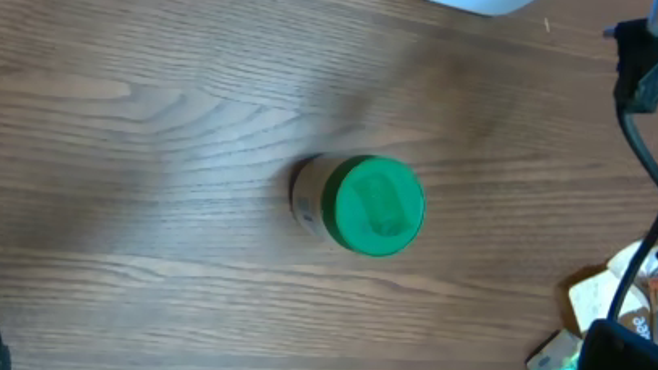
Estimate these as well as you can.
depth to the spot at 134,175	14 in
the spot at 270,81 depth from viewpoint	16 in
farther target (the spot at 264,223, the spot at 49,299)	The spot at 264,223
the spot at 555,75 camera depth	20 in
true distance the spot at 134,175 to the spot at 270,81	5 in
depth to the spot at 645,269	21 in
3D dist the spot at 645,269 to the spot at 168,23	19 in
3D dist the spot at 555,75 to the spot at 49,299	18 in
